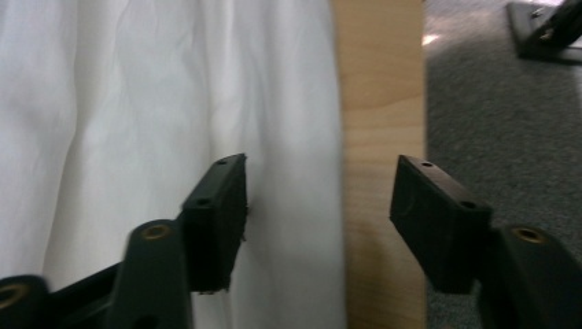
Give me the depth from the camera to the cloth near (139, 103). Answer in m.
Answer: About 0.146 m.
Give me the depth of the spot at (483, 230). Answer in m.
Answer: About 0.069 m.
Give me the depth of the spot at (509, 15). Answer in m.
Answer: About 1.121 m.
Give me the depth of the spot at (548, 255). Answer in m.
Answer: About 0.059 m.
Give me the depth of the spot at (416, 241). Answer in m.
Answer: About 0.084 m.
